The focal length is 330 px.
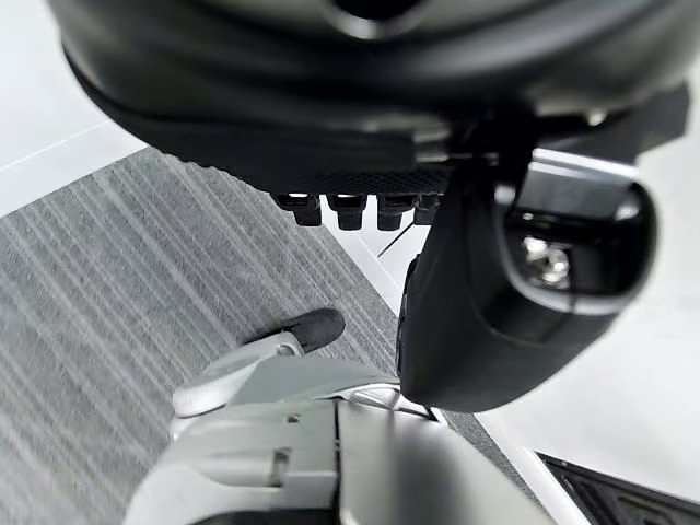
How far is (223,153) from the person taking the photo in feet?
0.200

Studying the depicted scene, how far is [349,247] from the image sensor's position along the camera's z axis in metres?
0.609

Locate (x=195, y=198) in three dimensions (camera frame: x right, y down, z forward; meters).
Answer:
(-0.310, -0.146, 0.588)

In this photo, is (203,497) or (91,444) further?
(91,444)

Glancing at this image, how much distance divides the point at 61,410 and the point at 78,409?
22 millimetres

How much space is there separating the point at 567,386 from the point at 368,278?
14.38 inches

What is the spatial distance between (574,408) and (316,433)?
39.7 centimetres

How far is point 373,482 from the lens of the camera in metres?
0.076

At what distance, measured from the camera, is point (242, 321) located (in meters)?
0.567

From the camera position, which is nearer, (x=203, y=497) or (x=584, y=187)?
(x=584, y=187)

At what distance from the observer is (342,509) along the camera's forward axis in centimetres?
6.8

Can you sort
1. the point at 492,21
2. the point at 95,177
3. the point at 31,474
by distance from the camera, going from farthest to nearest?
the point at 95,177
the point at 31,474
the point at 492,21

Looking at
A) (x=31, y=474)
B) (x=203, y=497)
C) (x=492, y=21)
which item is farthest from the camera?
(x=31, y=474)

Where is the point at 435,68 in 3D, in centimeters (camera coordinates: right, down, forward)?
(0.9, -2.7, 4.2)

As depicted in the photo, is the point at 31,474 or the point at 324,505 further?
the point at 31,474

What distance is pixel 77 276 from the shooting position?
521mm

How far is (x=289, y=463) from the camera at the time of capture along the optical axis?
0.078m

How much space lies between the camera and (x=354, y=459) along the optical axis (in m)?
0.085

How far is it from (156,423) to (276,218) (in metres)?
0.390

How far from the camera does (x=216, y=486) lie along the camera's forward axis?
70mm

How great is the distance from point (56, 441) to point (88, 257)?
28.0cm

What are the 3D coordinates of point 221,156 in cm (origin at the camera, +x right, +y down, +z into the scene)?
(-2.8, -2.3, 6.2)

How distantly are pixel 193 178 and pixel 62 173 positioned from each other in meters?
0.187
